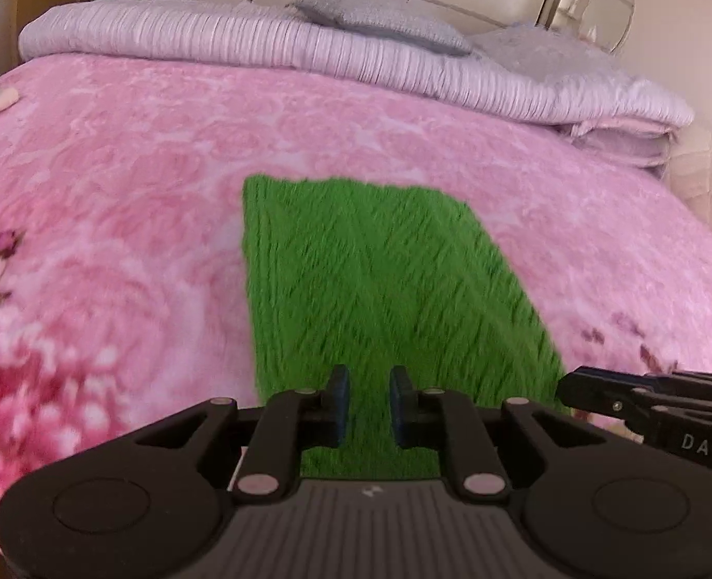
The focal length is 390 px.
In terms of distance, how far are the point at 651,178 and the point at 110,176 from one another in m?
1.328

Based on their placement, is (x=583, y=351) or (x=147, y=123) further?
(x=147, y=123)

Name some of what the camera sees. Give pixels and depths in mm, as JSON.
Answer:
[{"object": "pink flowered blanket", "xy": [120, 183], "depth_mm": 342}, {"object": "green knitted garment", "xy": [379, 286], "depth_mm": 230}]

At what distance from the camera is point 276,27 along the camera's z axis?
0.686 meters

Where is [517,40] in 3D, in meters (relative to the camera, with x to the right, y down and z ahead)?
(0.565, -0.884, 1.094)

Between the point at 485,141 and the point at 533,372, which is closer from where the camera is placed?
the point at 533,372

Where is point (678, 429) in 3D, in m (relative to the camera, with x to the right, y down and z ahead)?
(0.115, 0.051, 0.097)

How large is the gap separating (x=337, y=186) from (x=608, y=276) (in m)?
0.361

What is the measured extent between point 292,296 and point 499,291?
136 mm

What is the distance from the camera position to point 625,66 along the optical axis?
0.852 m

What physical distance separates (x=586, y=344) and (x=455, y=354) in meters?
0.196

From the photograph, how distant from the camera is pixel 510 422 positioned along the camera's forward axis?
0.085 metres

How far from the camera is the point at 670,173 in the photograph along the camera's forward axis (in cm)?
92.0

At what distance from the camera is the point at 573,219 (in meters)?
0.538

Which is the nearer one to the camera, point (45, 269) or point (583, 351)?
point (45, 269)

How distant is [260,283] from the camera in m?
0.224

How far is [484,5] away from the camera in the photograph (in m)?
1.749

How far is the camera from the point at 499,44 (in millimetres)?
1106
